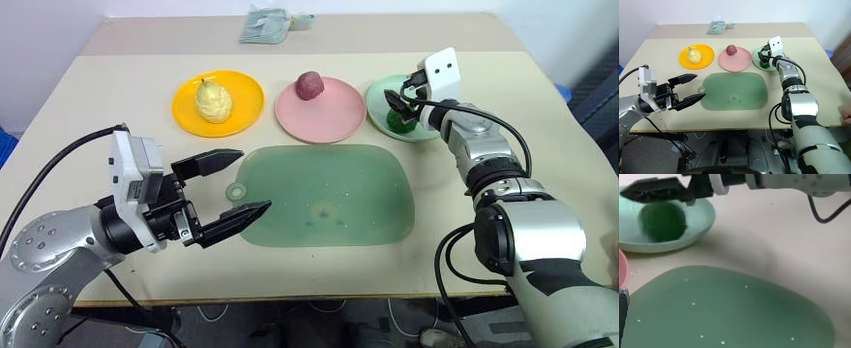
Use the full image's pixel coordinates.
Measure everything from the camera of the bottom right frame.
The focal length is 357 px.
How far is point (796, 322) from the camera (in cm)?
35.3
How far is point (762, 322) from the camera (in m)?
0.349
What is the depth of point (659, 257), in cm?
44.1
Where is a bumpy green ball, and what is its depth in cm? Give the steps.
Location: (662, 220)
Edge pixels: (640, 224), (685, 219)
Size in pixels = sqrt((685 - 640)**2 + (224 - 219)**2) = 45 px
Actual size ~ 6.2 cm
Distance from the camera = focal length * actual size / size in pixels = 357 * 6.2 / 45 = 49.2 cm
